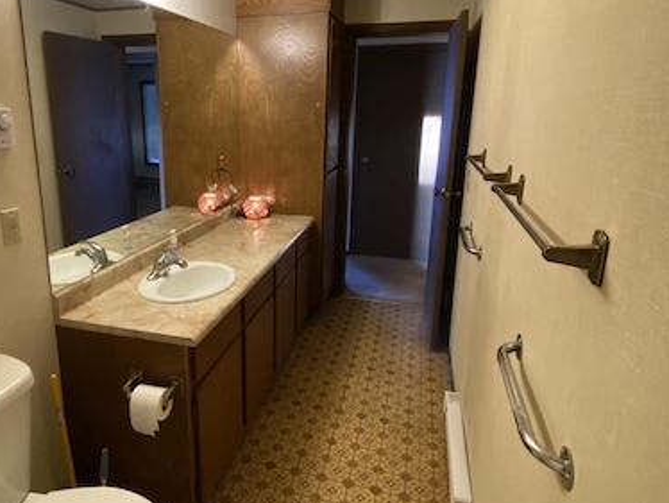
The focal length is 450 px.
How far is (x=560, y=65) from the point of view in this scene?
3.15ft

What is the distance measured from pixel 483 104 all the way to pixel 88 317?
191 cm

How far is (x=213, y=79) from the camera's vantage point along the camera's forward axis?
2588mm

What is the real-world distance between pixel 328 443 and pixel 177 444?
831mm

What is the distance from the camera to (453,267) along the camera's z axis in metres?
3.15

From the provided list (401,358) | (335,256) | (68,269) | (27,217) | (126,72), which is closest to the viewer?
(27,217)

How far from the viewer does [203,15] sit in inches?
88.0

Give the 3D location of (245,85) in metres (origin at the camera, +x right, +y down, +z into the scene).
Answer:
(-0.58, -1.06, 2.71)

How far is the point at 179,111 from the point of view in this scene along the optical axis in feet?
8.02

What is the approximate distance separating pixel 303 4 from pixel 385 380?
7.32 feet

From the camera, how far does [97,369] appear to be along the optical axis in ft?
4.91

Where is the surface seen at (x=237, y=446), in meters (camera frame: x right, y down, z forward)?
(-0.45, 0.84, 2.01)

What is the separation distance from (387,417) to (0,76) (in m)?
2.17

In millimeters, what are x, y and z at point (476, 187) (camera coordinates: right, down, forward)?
(642, -315, 2203)

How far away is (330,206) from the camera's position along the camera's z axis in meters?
3.22

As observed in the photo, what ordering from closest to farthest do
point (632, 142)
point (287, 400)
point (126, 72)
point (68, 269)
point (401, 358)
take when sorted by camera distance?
1. point (632, 142)
2. point (68, 269)
3. point (126, 72)
4. point (287, 400)
5. point (401, 358)

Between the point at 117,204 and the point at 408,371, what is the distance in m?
1.88

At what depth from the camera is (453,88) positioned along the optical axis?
253 centimetres

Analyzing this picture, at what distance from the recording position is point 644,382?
1.95ft

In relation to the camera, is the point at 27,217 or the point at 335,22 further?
the point at 335,22

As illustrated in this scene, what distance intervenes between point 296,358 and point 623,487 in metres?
2.29

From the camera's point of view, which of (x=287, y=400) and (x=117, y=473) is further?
(x=287, y=400)

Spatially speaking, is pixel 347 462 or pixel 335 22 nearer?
pixel 347 462
